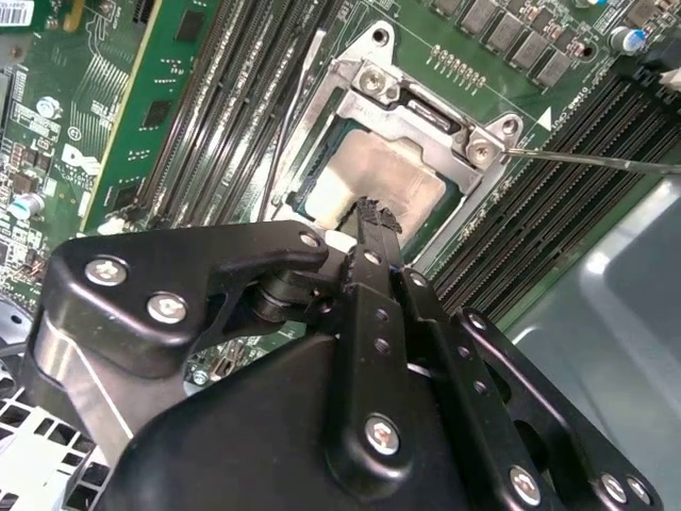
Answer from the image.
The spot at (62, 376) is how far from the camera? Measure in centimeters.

Looking through the camera, the spot at (62, 376) is about 6.9cm away.

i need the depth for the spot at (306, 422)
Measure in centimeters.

In this image, the depth of the spot at (306, 422) is roughly 6.6cm.

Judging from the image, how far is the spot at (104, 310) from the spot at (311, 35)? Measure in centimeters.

Straight-line distance, the spot at (104, 310) to the spot at (311, 35): 11.4cm.

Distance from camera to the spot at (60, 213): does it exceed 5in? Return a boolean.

True

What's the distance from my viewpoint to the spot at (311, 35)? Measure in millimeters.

The spot at (311, 35) sits 140mm from the camera.

